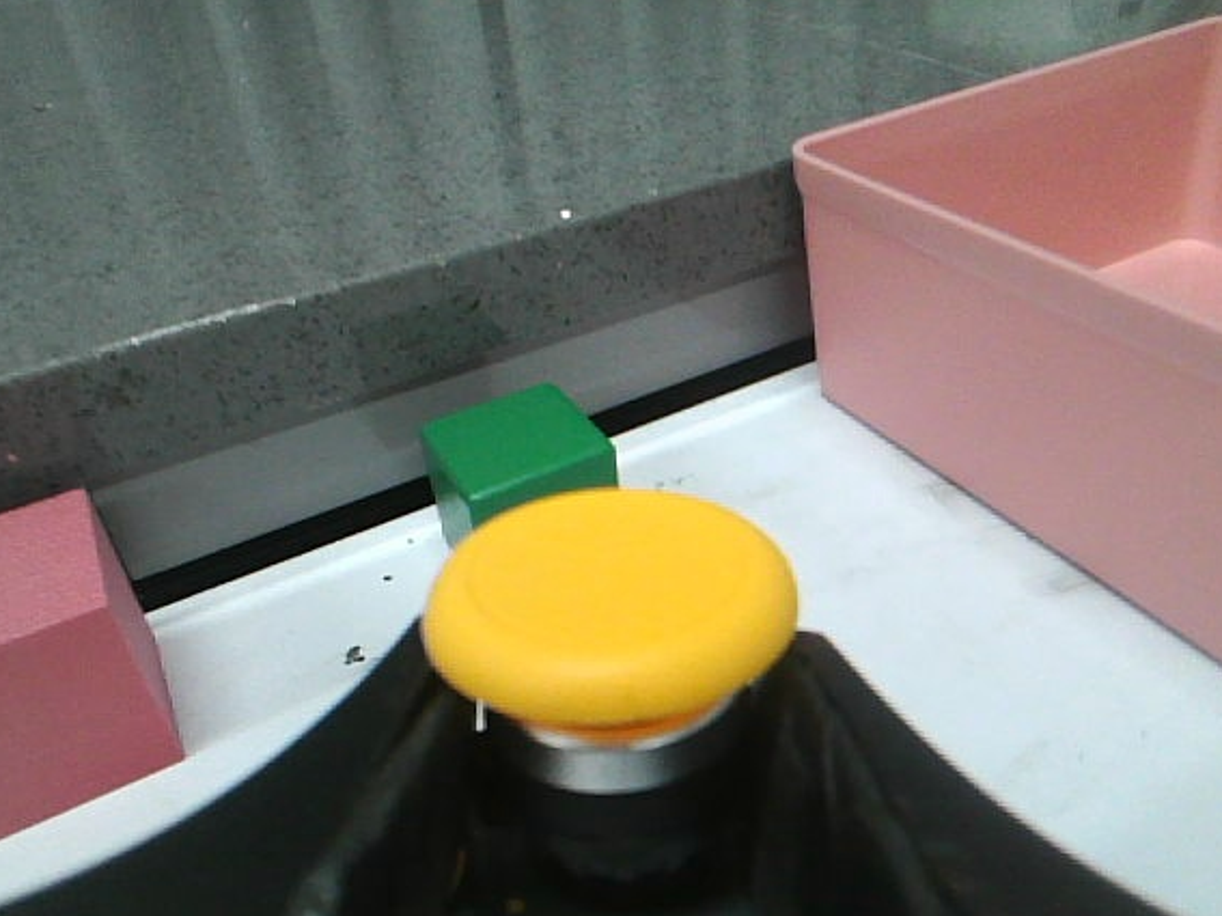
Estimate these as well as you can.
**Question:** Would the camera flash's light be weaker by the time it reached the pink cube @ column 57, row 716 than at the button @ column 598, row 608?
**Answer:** yes

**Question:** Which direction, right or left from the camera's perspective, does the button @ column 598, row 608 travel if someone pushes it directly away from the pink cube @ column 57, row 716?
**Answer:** right

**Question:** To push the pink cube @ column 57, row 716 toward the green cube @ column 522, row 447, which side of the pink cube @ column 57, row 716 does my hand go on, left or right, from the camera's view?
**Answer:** left

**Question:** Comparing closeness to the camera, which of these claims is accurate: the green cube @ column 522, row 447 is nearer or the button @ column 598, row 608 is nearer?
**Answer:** the button is nearer

